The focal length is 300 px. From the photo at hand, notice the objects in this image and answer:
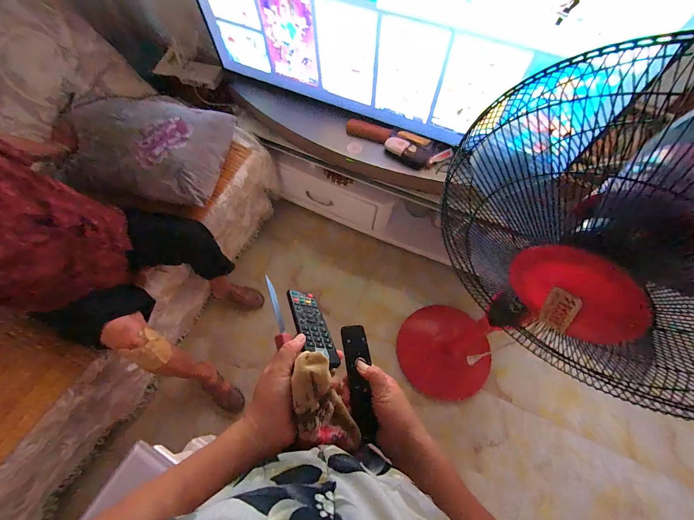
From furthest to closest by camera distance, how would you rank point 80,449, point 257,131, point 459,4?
1. point 257,131
2. point 80,449
3. point 459,4

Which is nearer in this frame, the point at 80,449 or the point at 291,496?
the point at 291,496

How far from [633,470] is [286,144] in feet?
6.24

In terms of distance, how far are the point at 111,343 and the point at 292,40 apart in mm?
1080

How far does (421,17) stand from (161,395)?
1.61m

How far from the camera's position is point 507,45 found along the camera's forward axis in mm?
749

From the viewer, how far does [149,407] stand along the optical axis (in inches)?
47.39

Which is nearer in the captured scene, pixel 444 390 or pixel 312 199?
pixel 444 390

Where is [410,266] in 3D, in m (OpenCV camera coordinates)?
(0.291, 0.032, 1.376)

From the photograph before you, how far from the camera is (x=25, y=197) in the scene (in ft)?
2.45

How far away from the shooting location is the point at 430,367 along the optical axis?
1301mm

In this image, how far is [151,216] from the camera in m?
0.96

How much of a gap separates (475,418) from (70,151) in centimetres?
183.2

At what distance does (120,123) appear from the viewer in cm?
102.8

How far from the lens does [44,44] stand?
103.9 centimetres

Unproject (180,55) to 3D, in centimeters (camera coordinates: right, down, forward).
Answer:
(-77.3, -95.0, 138.6)

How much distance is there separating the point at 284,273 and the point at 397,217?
0.59 metres

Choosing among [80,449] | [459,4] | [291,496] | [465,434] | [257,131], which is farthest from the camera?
[257,131]

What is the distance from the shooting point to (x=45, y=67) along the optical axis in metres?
1.05

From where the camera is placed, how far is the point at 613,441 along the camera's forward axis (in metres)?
1.28

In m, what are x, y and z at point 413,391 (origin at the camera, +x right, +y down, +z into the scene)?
(0.290, 0.578, 1.309)

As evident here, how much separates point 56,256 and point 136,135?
1.552 ft
